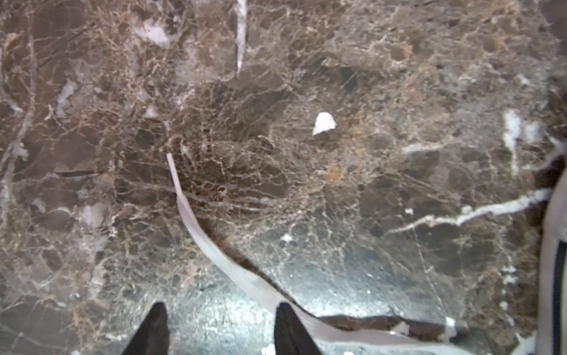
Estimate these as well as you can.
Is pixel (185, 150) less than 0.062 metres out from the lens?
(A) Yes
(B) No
(B) No
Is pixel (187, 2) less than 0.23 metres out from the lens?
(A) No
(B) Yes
(B) Yes
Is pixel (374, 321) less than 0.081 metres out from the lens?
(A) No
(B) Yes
(A) No
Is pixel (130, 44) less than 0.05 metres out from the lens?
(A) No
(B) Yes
(A) No
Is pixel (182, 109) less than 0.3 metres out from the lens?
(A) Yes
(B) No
(A) Yes
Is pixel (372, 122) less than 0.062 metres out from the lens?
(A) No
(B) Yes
(A) No
